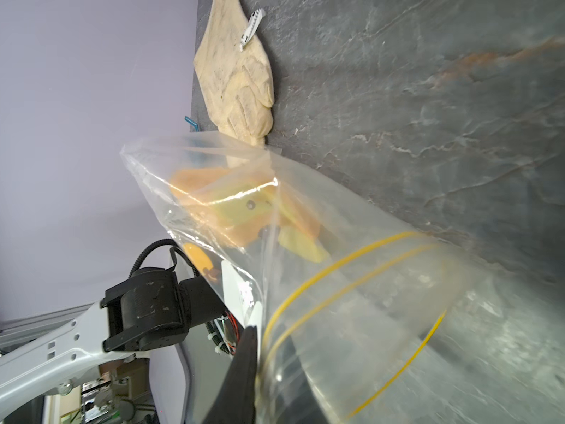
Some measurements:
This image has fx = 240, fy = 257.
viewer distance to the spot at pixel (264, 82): 23.7 centimeters
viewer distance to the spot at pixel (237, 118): 28.4 centimeters
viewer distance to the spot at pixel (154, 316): 26.3 centimeters
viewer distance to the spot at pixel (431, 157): 14.5 centimeters
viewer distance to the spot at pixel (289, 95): 23.1 centimeters
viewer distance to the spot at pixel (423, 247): 15.0 centimeters
